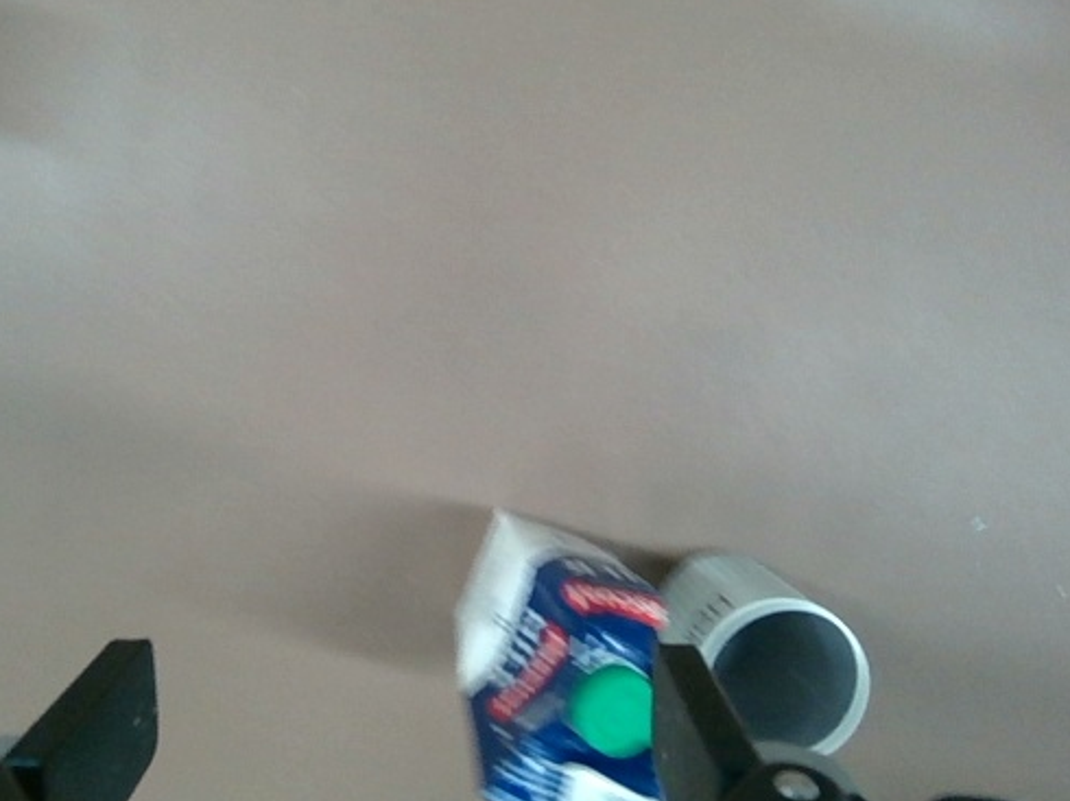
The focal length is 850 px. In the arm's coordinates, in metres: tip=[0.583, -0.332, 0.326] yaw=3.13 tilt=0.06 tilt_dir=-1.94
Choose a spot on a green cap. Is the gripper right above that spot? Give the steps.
Green cap: at (612, 703)
Where the gripper would land: (428, 464)
Error right in the picture ~ 0.069 m
Error up in the picture ~ -0.063 m
Picture right, in the arm's axes = (cos(yaw), sin(yaw)) = (cos(3.13), sin(3.13)) = (-1.000, 0.012)
Picture up, in the arm's axes = (-sin(yaw), cos(yaw)) = (-0.012, -1.000)
Move = error right * picture right + error up * picture up = 0.069 * (-1.000, 0.012) + (-0.063) * (-0.012, -1.000) = (-0.068, 0.064) m
Target = tip + move = (0.583, -0.332) + (-0.068, 0.064) = (0.515, -0.268) m
Distance to move = sqrt((-0.068)**2 + 0.064**2) = 0.093 m
Lined up (within 0.02 m)? 0.093 >= 0.02, so no
